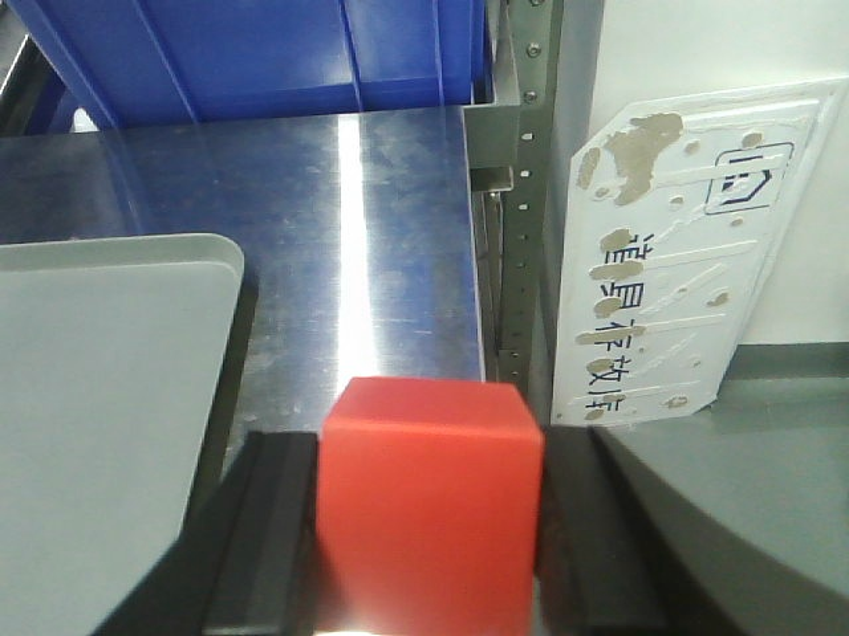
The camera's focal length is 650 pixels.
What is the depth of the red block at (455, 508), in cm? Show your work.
True size ≈ 3.1 cm
Endpoints: (317, 503), (535, 512)
Size in pixels = sqrt((535 - 317)^2 + (512 - 503)^2) = 218 px
Depth = focal length * true size / size in pixels = 650 * 3.1 / 218 = 9.2 cm
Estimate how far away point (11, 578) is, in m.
0.30
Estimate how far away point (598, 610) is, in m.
0.08
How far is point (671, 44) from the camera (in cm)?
69.7
